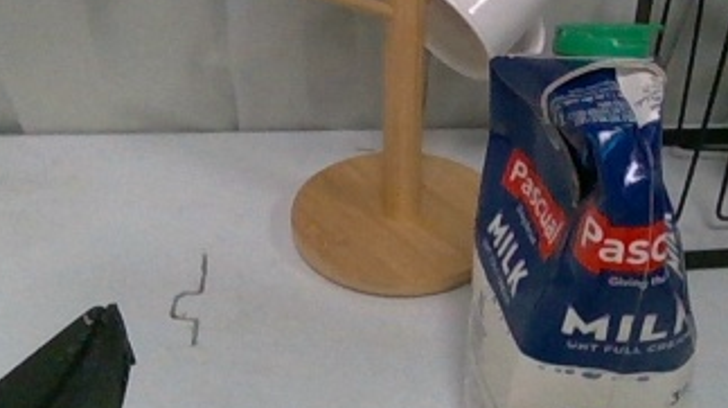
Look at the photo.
If the gripper moves 18 centimeters in the direction it points, is it still short of the milk near (575,296), or not? True or false? false
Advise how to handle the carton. Grip gently and keep it upright
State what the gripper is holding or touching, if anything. The gripper doesn't appear to be holding or touching anything.
Which side of the fingers is the milk near (575,296) on, and how far over? Give it in cm. right 4.6 centimeters
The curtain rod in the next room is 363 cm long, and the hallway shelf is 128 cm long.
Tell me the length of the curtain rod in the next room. The curtain rod in the next room is 363 cm long.
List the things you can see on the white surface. Milk carton, wooden stand, white mug, black rack
